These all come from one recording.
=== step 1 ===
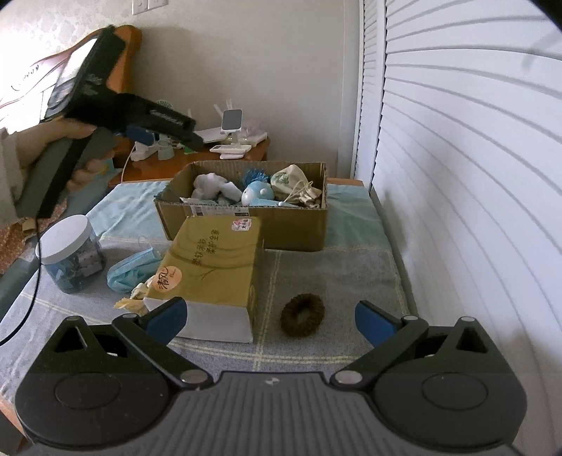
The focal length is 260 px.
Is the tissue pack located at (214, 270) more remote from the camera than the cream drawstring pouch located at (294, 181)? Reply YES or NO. NO
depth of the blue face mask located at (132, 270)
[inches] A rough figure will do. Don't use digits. eleven inches
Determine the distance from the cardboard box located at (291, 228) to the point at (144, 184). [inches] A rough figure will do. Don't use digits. sixteen inches
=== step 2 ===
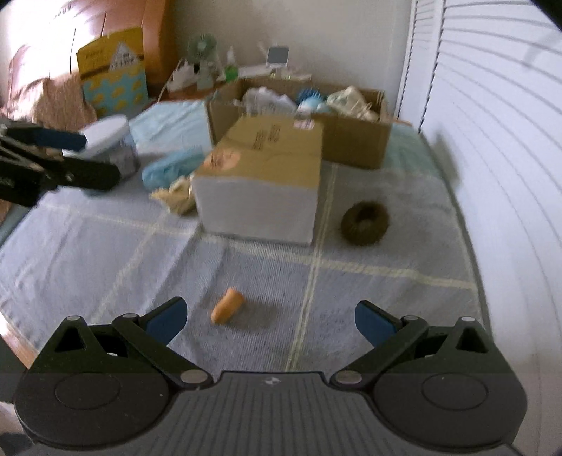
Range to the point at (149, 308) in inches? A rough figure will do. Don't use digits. seven inches
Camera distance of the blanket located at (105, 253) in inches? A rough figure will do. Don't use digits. nine inches
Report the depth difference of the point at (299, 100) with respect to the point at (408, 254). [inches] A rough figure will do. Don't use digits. seven inches
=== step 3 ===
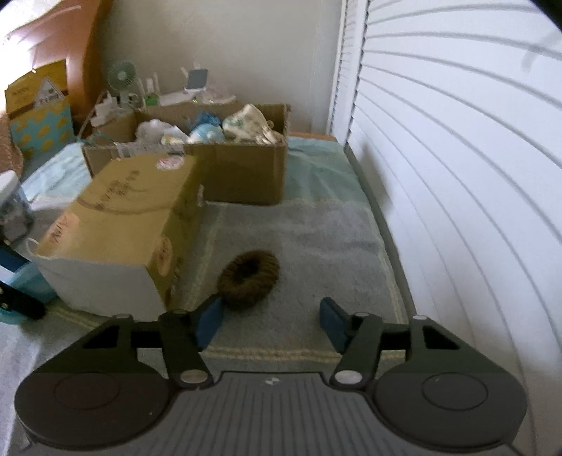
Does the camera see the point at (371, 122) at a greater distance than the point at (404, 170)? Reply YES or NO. YES
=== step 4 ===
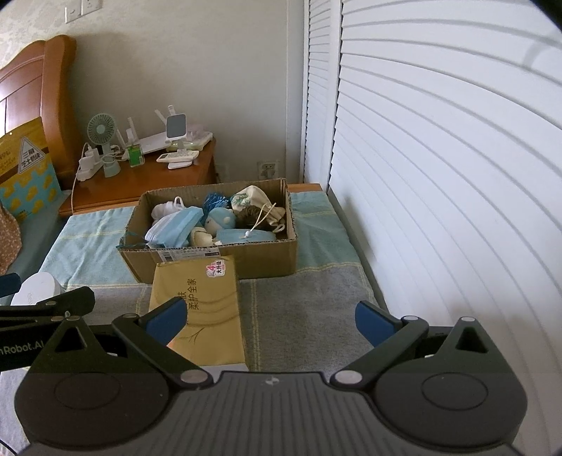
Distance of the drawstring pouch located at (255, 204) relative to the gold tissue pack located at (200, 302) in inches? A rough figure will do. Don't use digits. seven inches
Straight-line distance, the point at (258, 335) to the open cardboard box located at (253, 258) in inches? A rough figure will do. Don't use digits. four inches
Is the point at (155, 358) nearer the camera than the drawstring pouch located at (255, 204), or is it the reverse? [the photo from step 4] the point at (155, 358)
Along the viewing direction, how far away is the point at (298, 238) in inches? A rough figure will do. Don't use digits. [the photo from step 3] nine inches
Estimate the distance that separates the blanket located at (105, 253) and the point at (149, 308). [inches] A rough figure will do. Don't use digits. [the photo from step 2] four inches
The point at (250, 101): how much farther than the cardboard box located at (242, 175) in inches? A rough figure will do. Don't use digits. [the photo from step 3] twenty-five inches
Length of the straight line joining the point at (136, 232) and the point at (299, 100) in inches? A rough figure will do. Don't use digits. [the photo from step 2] twelve inches
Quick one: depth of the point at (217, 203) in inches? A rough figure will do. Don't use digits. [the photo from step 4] sixteen inches
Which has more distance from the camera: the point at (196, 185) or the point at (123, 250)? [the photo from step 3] the point at (196, 185)
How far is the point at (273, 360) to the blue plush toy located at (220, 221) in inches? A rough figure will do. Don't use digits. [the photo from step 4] eight inches
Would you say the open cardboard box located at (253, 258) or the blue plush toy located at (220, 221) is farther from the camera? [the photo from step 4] the blue plush toy
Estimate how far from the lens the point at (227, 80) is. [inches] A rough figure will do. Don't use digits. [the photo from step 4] thirty-two inches
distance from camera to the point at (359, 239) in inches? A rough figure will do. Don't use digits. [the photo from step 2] eight inches
